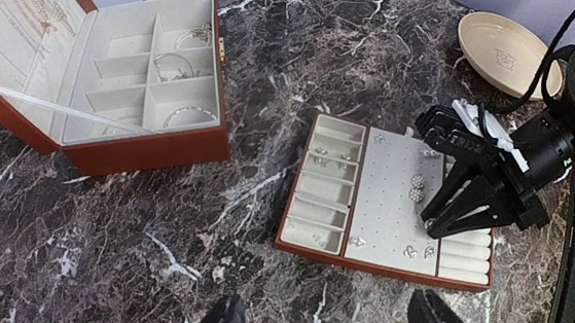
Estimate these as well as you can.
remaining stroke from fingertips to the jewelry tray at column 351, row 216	0.195 meters.
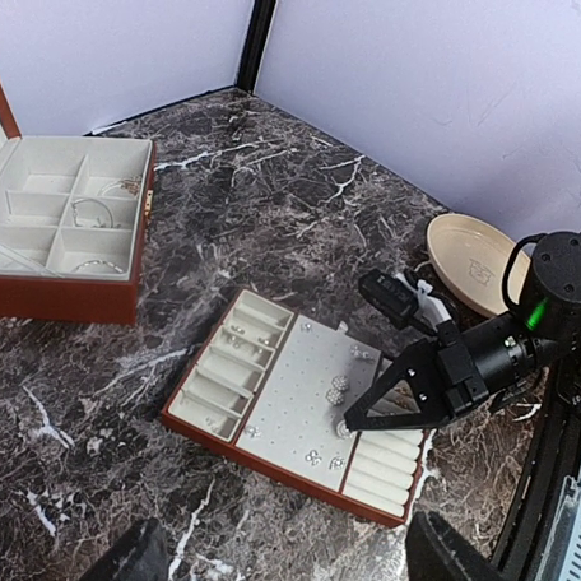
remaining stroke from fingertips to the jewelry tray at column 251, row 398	0.227 meters.
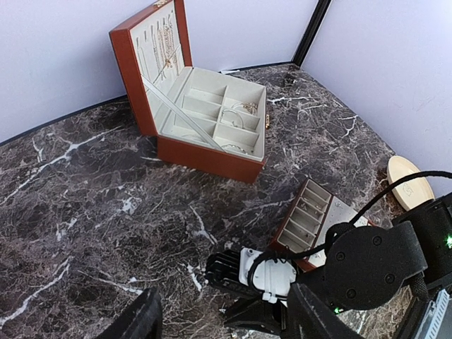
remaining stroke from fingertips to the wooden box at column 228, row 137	0.380 meters.
